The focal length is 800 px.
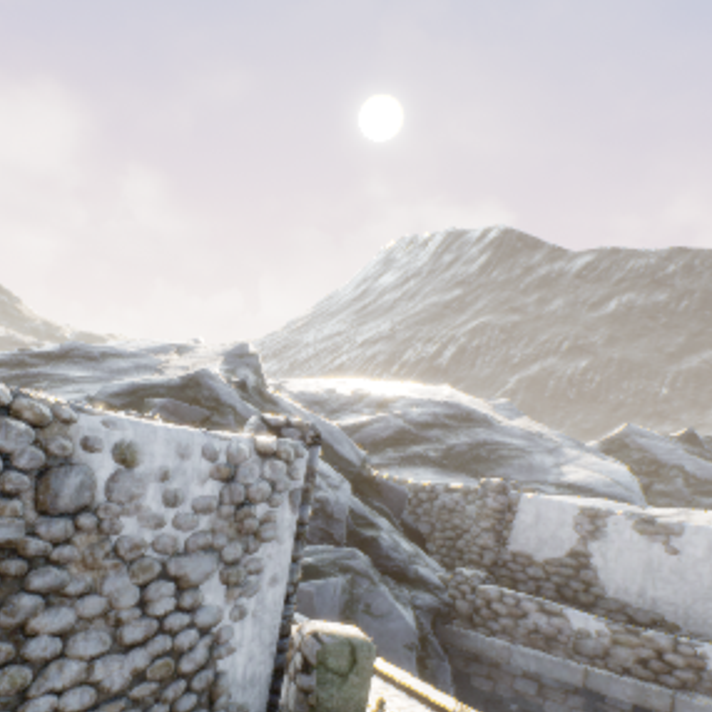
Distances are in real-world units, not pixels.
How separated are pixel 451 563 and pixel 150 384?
829 centimetres

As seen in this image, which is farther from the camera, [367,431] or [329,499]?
[367,431]

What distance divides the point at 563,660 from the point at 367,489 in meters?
5.84

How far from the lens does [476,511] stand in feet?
60.5

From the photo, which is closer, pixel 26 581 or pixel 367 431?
pixel 26 581

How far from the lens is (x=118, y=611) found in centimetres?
547

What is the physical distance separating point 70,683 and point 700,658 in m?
12.8

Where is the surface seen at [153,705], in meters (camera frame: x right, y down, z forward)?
(-1.61, 2.79, 5.91)

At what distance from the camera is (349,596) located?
1555 cm

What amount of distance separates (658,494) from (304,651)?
31.3 metres

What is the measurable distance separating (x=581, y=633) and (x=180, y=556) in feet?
38.7

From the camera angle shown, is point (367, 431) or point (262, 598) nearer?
point (262, 598)

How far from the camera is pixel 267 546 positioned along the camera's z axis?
7.34 metres

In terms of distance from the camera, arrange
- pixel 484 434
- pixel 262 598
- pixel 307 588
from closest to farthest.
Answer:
pixel 262 598, pixel 307 588, pixel 484 434

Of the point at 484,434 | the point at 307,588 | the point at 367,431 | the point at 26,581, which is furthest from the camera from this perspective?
the point at 484,434

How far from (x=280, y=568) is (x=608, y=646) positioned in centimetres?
1013

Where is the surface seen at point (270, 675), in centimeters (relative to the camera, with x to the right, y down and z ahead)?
(-86, 317, 756)

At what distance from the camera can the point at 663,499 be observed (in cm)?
3599

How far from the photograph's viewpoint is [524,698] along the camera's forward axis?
1581 cm

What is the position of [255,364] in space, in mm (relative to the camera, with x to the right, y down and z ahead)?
(-3526, 408, 26786)

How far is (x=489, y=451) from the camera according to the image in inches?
1179

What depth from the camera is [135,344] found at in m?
27.6

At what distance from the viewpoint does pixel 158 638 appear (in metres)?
5.92
